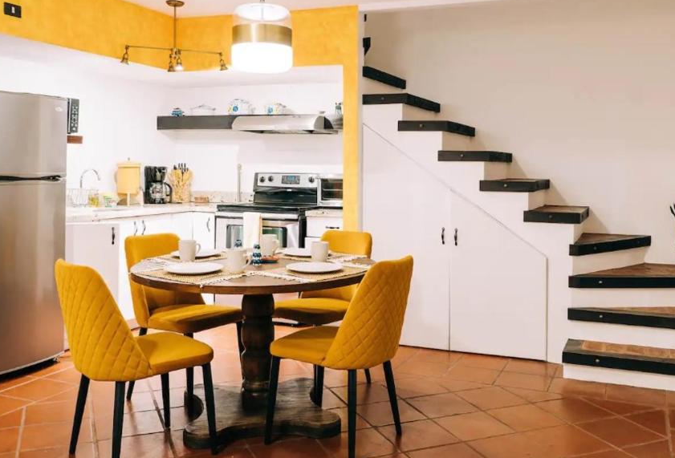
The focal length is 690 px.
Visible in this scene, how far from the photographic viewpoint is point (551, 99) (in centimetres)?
558

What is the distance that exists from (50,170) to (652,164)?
14.3ft

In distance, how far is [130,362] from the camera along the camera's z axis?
9.34 feet

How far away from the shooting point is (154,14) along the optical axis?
221 inches

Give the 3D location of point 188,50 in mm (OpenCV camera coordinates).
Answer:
(-1255, -1497, 5782)

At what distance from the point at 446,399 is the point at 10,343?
2671 mm

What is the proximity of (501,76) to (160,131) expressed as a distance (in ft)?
10.7

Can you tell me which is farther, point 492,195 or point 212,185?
point 212,185

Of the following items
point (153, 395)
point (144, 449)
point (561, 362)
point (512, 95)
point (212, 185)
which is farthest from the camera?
point (212, 185)

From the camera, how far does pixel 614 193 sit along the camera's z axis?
17.9 ft

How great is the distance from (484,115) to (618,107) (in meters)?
1.03

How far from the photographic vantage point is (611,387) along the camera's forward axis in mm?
4275

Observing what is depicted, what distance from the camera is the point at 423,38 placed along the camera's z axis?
595 centimetres

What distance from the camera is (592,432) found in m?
3.53

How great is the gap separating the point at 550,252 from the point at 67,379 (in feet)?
10.7

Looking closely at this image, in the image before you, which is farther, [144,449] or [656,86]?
[656,86]

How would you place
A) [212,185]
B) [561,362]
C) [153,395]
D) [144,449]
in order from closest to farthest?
[144,449] → [153,395] → [561,362] → [212,185]

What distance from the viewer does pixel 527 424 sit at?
3.62 meters

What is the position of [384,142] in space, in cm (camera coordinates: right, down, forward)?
(36, -65, 522)

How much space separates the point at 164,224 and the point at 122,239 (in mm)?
562

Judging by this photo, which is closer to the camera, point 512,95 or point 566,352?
point 566,352

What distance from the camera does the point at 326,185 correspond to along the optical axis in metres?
5.91

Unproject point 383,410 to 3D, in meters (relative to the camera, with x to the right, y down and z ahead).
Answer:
(0.25, 0.98, 3.77)
